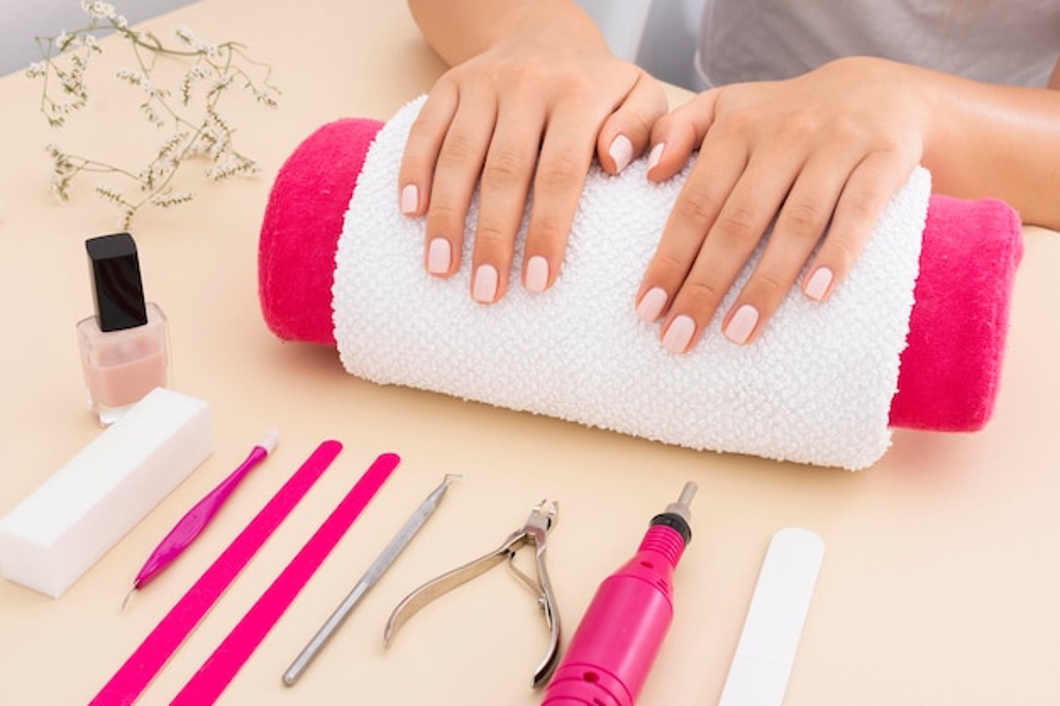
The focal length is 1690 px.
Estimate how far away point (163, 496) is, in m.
0.705
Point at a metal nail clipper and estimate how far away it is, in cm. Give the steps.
Position in the image: (488, 562)
Endpoints: (386, 622), (544, 566)
Size in the image = √((544 − 386)² + (622 − 566)²) = 168 px
Actual size ≈ 6.7 cm
Distance = focal length × actual size ÷ size in the image = 1690 × 6.7 ÷ 168 = 67.4 cm
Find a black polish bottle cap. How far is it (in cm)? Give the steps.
Position in the image: (117, 281)
Endpoints: (109, 236), (124, 327)
Size in the image = √((124 − 109)² + (327 − 236)²) = 92 px
Actual size ≈ 3.9 cm
Distance = focal length × actual size ÷ size in the image = 1690 × 3.9 ÷ 92 = 71.6 cm
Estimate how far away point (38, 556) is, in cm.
64.8
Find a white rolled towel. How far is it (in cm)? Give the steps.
Position in the image: (607, 337)
Endpoints: (337, 281), (896, 368)
Size in the image = √((896 − 337)² + (368 − 281)²) = 566 px
Actual size ≈ 24.5 cm
Distance = focal length × actual size ÷ size in the image = 1690 × 24.5 ÷ 566 = 73.2 cm
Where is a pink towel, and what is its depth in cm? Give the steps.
Position in the image: (937, 315)
Endpoints: (266, 227), (1004, 322)
Size in the image = √((1004 − 266)² + (322 − 227)²) = 744 px
Actual size ≈ 31.8 cm
Distance = focal length × actual size ÷ size in the image = 1690 × 31.8 ÷ 744 = 72.2 cm
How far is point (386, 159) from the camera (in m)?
0.763
